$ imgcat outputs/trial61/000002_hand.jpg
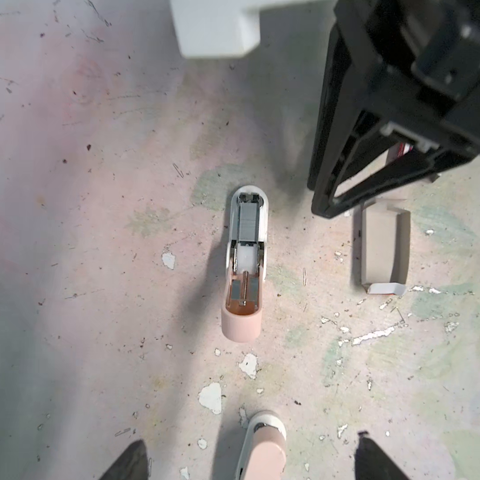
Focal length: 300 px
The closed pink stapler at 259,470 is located 4.2 in from the end effector's fingertips.
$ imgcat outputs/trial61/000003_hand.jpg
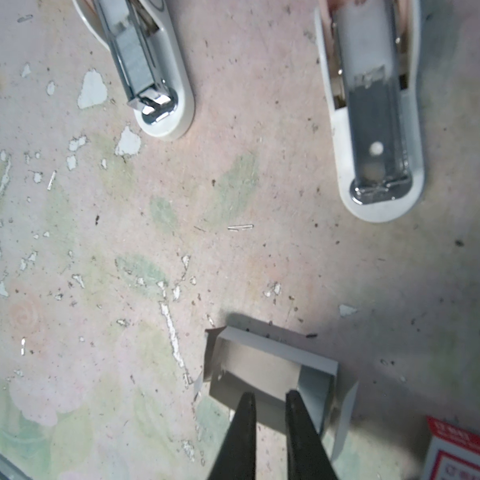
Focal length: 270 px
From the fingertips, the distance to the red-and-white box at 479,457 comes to 2.8 in.
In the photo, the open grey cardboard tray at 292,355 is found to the right of the gripper.
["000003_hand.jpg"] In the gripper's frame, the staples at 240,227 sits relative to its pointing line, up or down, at 1.7 in up.
